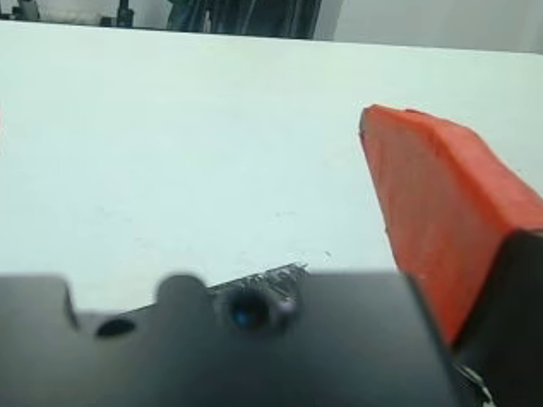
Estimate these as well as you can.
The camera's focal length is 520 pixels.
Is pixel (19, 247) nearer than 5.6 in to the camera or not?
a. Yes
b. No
b. No
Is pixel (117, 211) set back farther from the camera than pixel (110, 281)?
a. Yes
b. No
a. Yes
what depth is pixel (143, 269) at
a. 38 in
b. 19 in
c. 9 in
c. 9 in
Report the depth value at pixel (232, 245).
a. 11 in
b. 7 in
a. 11 in
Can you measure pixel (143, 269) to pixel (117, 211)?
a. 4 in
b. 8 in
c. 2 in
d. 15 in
c. 2 in
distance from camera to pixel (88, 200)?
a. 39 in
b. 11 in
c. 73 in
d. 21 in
b. 11 in
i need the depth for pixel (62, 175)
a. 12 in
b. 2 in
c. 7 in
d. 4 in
a. 12 in
